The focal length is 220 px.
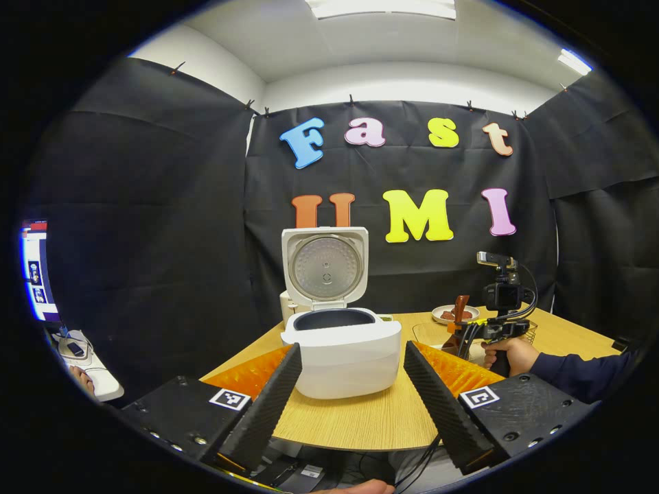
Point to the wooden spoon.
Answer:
(461,304)

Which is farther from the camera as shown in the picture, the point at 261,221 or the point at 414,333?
the point at 261,221

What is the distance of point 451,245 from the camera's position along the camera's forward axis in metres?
0.934

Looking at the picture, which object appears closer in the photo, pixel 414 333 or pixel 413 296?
pixel 414 333

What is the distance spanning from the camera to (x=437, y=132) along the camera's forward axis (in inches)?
37.24

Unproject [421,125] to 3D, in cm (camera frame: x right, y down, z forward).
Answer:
(48.4, -77.4, 96.5)

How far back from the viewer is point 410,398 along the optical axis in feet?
1.042

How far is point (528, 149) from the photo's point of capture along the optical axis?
2.416 ft

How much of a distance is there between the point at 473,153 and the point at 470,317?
3.139 feet

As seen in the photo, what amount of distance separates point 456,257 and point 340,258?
67.0 centimetres

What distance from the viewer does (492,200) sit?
861 mm

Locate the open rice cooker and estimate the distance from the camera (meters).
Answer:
[342,343], 0.320 meters

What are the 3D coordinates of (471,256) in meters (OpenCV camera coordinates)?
(0.680, 0.053, 0.898)

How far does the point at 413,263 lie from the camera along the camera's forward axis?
972 mm

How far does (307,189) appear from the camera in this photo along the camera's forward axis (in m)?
1.072

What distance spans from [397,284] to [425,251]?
224 millimetres

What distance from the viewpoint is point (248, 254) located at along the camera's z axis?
1.079 meters

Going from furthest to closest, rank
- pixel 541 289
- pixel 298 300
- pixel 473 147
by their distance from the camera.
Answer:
pixel 473 147
pixel 541 289
pixel 298 300

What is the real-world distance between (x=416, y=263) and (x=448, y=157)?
2.189 feet
